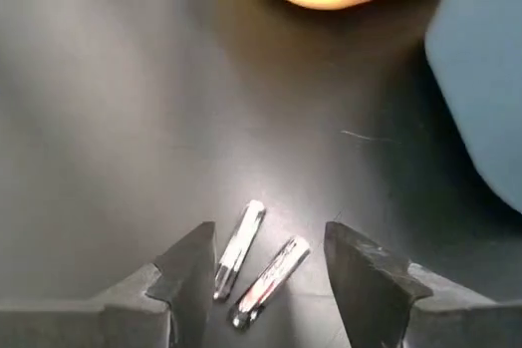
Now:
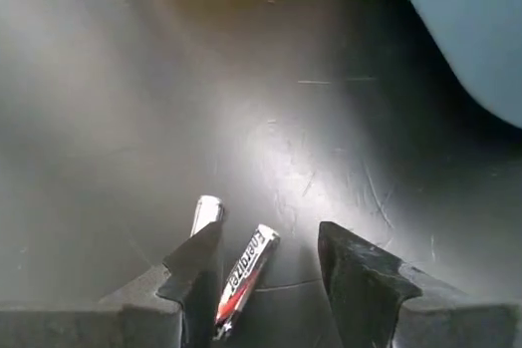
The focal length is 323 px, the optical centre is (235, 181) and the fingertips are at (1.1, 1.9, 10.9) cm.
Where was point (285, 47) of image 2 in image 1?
[328, 103]
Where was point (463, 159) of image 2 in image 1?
[468, 226]
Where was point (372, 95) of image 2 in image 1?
[399, 156]
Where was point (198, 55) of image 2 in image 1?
[249, 95]
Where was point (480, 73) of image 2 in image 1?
[492, 156]
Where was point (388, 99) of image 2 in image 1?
[412, 162]
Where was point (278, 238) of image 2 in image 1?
[308, 250]
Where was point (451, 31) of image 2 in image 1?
[472, 120]
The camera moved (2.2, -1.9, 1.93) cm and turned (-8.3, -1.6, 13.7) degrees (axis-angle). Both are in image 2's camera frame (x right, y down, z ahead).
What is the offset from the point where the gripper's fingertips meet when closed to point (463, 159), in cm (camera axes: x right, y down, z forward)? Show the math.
In image 1: (468, 226)
Lens distortion: small
With the camera's turn undone = (468, 226) rotated by (8.3, 1.6, -13.7) degrees = (481, 121)
Disparity in y = 121 - 159 = -38 px
Pixels from centre = 121 - 181 = -60 px
Depth = (focal length * move down - pixels from centre * move ahead) / disparity = (323 * (-1.9) - (-60) * 1.93) / (-38) = (-613.7 - (-115.8)) / (-38) = -497.9 / (-38) = 13.1 cm
Right of the camera ≈ 9.4 cm
Down from the camera ≈ -0.9 cm
Offset = (right, down, depth) - fingertips = (9.4, -0.9, 13.1) - (1.1, 1.9, 10.9) = (8.3, -2.8, 2.2) cm
Is that point where the fingertips would close? no
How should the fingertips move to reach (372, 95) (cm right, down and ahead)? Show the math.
In image 1: (399, 156)
Lens distortion: small
With the camera's turn undone = (399, 156) rotated by (8.3, 1.6, -13.7) degrees = (399, 66)
Disparity in y = 66 - 95 = -29 px
Pixels from centre = 66 - 181 = -115 px
Depth = (focal length * move down - pixels from centre * move ahead) / disparity = (323 * (-1.9) - (-115) * 1.93) / (-29) = (-613.7 - (-221.95)) / (-29) = -391.75 / (-29) = 13.5 cm
Right of the camera = (x - centre x) * depth / focal length = (372 - 235) * 13.5 / 323 = 5.7 cm
Down from the camera = (y - centre y) * depth / focal length = (95 - 181) * 13.5 / 323 = -3.6 cm
Offset = (right, down, depth) - fingertips = (5.7, -3.6, 13.5) - (1.1, 1.9, 10.9) = (4.6, -5.5, 2.6) cm
Is that point where the fingertips would close? no
